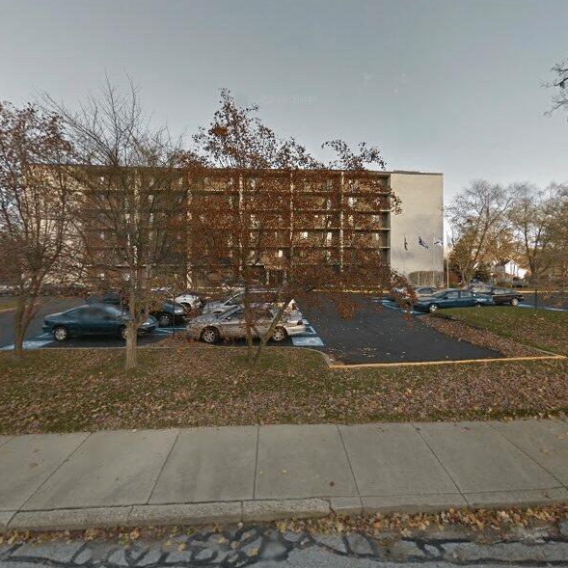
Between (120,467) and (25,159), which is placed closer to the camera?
(120,467)

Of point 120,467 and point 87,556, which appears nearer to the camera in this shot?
point 87,556

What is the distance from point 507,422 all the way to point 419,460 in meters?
1.94

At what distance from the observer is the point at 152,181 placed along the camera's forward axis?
265 inches

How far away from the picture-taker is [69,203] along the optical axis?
6648 mm

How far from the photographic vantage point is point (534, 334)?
404 inches

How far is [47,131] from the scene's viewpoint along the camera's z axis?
6620mm

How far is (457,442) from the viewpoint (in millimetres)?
4070

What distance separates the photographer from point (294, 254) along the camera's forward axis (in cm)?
602

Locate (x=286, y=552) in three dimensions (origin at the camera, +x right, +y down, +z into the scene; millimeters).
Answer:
(28, 2302, 2632)

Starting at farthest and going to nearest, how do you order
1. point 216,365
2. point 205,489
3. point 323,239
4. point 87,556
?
point 216,365 > point 323,239 > point 205,489 > point 87,556

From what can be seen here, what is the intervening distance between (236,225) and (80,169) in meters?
3.80

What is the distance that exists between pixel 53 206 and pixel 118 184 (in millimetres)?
1599

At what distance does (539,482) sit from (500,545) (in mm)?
1140

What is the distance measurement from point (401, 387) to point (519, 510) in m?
2.77

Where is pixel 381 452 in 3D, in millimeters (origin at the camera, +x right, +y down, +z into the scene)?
(1247, 2147, 3862)

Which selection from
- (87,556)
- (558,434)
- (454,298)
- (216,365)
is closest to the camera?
(87,556)

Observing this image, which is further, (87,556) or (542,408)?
(542,408)

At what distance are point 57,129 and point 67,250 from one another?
264 cm

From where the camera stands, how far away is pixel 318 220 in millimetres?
5916

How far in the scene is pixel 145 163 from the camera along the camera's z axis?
6779 mm

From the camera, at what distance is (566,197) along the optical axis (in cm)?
3197

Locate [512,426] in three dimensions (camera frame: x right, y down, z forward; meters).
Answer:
(3.39, 2.11, 4.43)
